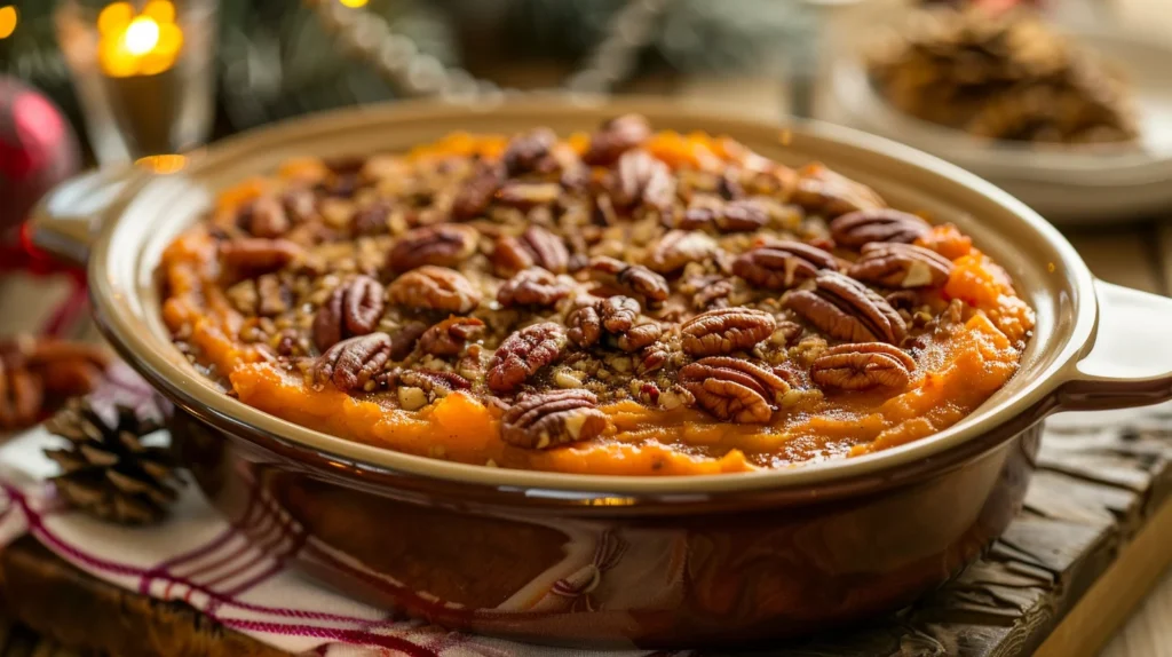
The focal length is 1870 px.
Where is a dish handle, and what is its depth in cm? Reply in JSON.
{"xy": [80, 211], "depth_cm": 54.5}
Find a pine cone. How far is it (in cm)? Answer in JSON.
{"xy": [111, 465], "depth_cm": 51.6}
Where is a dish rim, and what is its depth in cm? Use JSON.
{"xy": [588, 483], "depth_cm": 41.3}
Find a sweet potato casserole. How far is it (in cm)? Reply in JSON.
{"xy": [590, 303], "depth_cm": 48.7}
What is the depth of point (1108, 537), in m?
0.499
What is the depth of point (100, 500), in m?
0.511
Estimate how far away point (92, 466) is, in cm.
51.7
